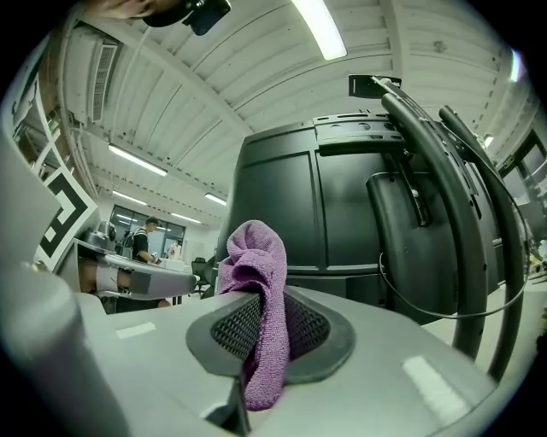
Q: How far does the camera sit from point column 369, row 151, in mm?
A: 215 millimeters
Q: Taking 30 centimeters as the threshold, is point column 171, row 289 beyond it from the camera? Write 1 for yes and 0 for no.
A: 0
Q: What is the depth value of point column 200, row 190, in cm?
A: 285.2 centimeters
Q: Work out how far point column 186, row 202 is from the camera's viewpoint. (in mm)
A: 3752 millimeters
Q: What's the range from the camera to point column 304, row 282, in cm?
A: 21.8 centimeters
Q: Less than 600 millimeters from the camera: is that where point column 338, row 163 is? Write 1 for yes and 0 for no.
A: 1
